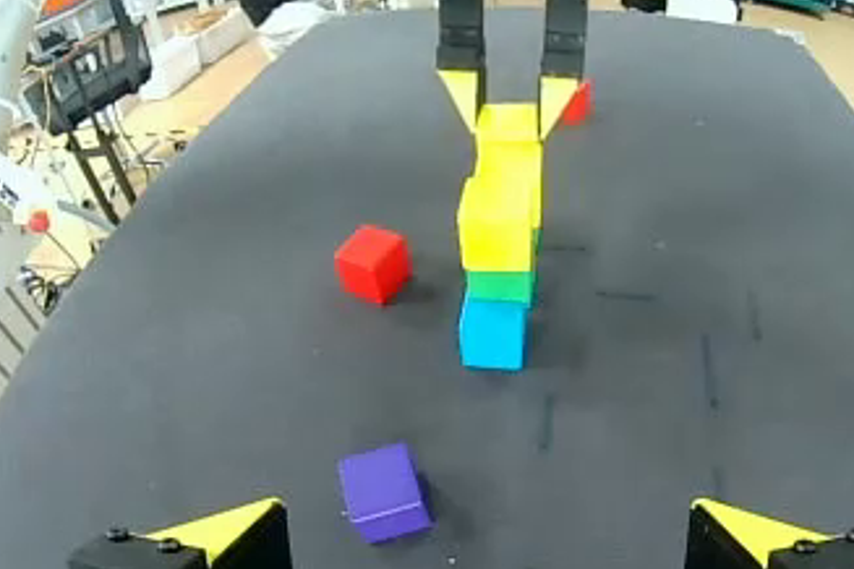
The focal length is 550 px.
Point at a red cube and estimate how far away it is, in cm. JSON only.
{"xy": [372, 267], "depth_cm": 29.7}
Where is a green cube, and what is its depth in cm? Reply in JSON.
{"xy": [510, 288], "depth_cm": 26.0}
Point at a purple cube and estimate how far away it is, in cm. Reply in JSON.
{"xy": [377, 478], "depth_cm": 21.2}
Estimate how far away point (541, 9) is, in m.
0.67
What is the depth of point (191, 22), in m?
2.83
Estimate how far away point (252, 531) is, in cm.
8.7
